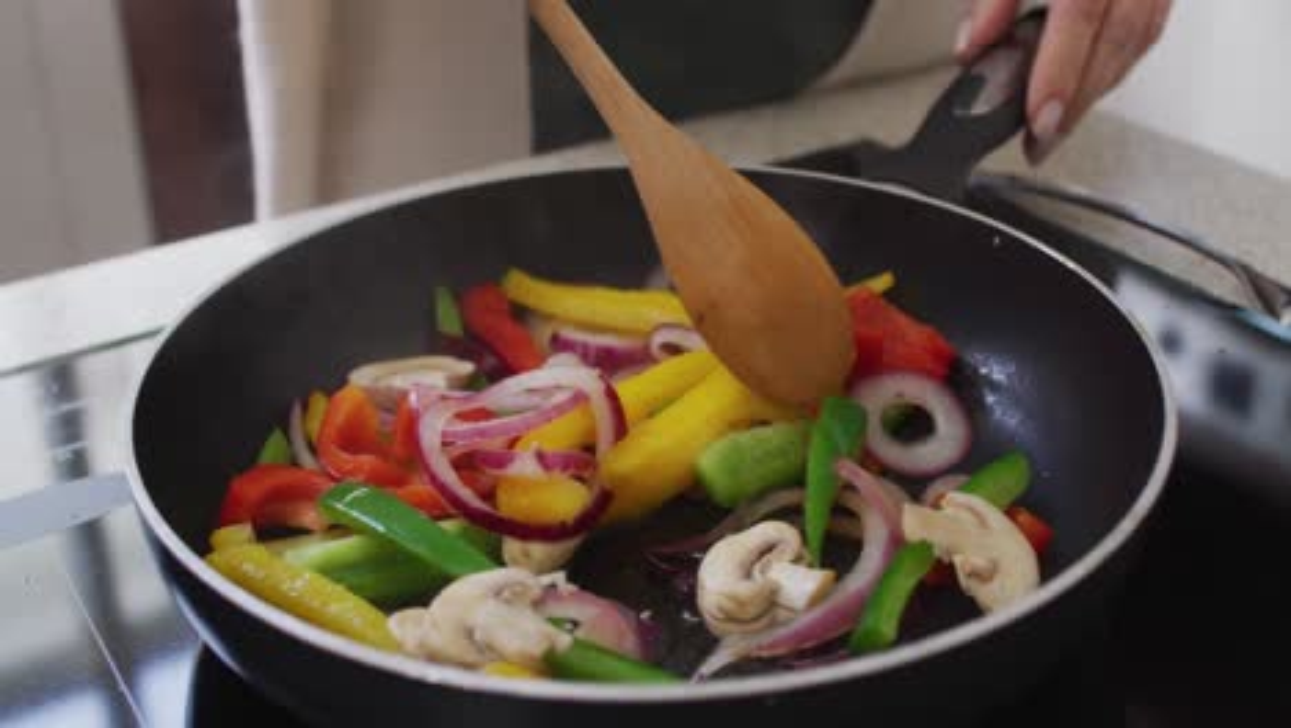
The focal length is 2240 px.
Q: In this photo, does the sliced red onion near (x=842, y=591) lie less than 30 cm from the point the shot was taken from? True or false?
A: False
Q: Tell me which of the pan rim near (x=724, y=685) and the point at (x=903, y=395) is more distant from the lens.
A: The point at (x=903, y=395)
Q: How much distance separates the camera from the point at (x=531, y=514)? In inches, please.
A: Approx. 26 in
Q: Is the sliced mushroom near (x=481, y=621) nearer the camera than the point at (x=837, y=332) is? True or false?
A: True
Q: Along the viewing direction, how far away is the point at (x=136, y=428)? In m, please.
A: Approx. 0.64 m
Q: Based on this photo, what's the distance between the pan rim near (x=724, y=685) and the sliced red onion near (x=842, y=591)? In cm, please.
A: Approx. 11 cm
